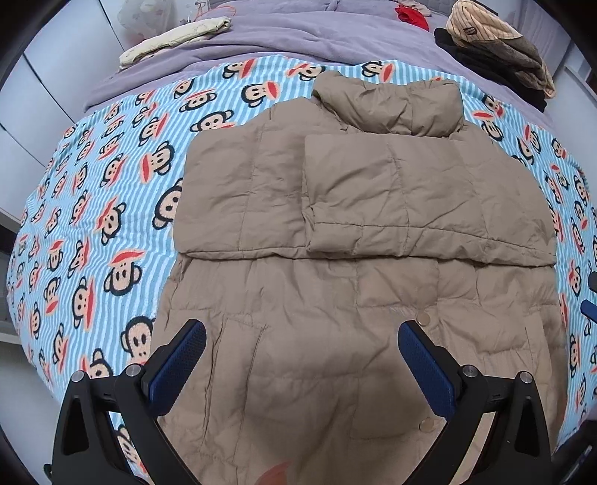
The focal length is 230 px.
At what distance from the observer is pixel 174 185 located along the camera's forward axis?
0.937 ft

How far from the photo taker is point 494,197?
0.189 metres

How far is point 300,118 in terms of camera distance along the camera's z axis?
0.257m

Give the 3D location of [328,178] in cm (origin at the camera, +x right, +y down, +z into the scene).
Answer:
(2.7, -7.4, 21.5)

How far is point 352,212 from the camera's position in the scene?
210mm

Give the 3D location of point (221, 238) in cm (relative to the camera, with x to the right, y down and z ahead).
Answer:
(-7.8, -1.6, 21.5)

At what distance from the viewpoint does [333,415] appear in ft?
0.503

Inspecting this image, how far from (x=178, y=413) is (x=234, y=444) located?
0.064m

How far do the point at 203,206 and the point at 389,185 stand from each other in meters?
0.191

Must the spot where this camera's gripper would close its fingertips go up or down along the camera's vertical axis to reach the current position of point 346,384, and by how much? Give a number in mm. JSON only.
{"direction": "down", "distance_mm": 71}

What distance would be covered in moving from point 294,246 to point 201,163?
0.482 feet

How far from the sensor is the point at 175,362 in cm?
7.4

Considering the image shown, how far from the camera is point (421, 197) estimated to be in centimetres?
19.8

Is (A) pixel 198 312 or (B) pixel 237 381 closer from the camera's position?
(B) pixel 237 381

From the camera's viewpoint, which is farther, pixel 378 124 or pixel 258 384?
pixel 378 124

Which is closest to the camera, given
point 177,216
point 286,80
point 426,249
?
point 426,249

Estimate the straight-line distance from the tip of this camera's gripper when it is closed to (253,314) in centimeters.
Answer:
8.3

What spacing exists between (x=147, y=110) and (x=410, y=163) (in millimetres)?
553

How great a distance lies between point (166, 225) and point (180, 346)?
0.787ft

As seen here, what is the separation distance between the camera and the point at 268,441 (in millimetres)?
151

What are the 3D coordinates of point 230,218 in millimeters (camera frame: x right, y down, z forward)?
(-70, -36, 220)

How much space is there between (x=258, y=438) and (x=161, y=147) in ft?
1.410

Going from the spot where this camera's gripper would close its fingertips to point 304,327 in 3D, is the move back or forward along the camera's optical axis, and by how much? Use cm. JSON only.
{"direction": "forward", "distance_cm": 5.7}

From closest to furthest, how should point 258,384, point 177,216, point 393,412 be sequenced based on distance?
1. point 393,412
2. point 258,384
3. point 177,216

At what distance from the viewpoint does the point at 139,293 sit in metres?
0.232

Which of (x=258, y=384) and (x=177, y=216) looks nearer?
(x=258, y=384)

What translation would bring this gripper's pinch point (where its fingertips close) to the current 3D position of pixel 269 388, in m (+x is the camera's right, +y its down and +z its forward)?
(-0.027, 0.080, 0.042)
